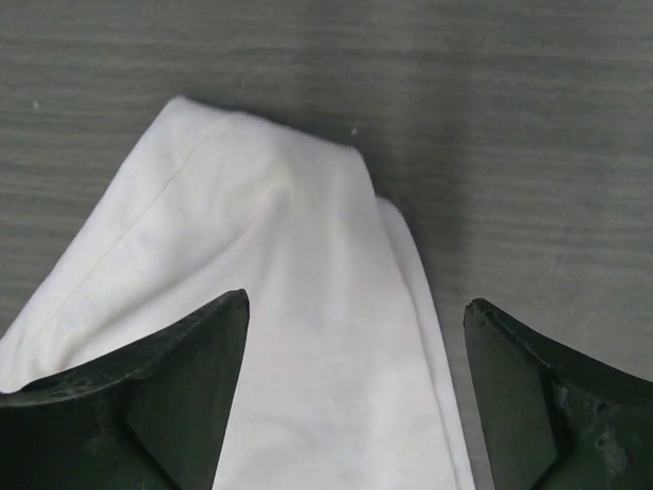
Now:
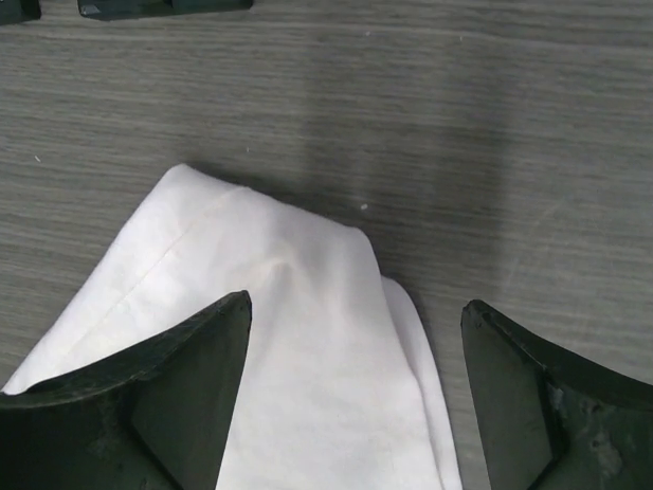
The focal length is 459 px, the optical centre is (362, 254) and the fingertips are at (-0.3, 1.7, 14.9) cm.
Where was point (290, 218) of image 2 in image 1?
[287, 141]
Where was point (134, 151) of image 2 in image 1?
[133, 91]
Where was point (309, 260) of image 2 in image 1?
[306, 183]
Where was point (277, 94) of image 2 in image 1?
[269, 29]
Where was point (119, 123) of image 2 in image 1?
[117, 65]
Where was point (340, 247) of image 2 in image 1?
[336, 168]
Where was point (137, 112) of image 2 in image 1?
[134, 53]
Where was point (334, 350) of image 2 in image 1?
[332, 274]
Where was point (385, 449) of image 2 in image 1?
[382, 367]
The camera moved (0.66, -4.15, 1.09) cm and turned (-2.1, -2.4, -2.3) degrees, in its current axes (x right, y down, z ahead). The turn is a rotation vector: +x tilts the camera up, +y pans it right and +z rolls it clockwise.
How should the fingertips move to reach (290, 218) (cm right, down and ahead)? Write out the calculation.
Match in image 1: (287, 141)
Lens distortion: small
Corrected for the turn = (287, 141) rotated by (2.1, 2.4, 2.3) degrees = (311, 121)
Shift in y = 121 - 218 = -97 px
Pixels from centre = 121 - 254 = -133 px
Depth = (focal length × move down - pixels from centre × move ahead) / shift = (459 × (-4.15) - (-133) × 1.09) / (-97) = (-1904.85 - (-144.97)) / (-97) = -1759.88 / (-97) = 18.1 cm
Right of the camera = (x - centre x) × depth / focal length = (290 - 362) × 18.1 / 459 = -2.8 cm
Down from the camera = (y - centre y) × depth / focal length = (218 - 254) × 18.1 / 459 = -1.4 cm
Offset = (right, down, depth) - fingertips = (-2.8, -1.4, 18.1) - (-0.3, 1.7, 14.9) = (-2.5, -3.1, 3.2) cm
Between the fingers? no
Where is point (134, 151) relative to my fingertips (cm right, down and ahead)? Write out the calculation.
Match in image 1: (133, 91)
Lens distortion: small
Corrected for the turn = (133, 91) rotated by (2.1, 2.4, 2.3) degrees = (160, 67)
Shift in y = 67 - 151 = -84 px
Pixels from centre = 67 - 254 = -187 px
Depth = (focal length × move down - pixels from centre × move ahead) / shift = (459 × (-4.15) - (-187) × 1.09) / (-84) = (-1904.85 - (-203.83)) / (-84) = -1701.02 / (-84) = 20.3 cm
Right of the camera = (x - centre x) × depth / focal length = (134 - 362) × 20.3 / 459 = -10.1 cm
Down from the camera = (y - centre y) × depth / focal length = (151 - 254) × 20.3 / 459 = -4.6 cm
Offset = (right, down, depth) - fingertips = (-10.1, -4.6, 20.3) - (-0.3, 1.7, 14.9) = (-9.8, -6.3, 5.4) cm
Between the fingers? no
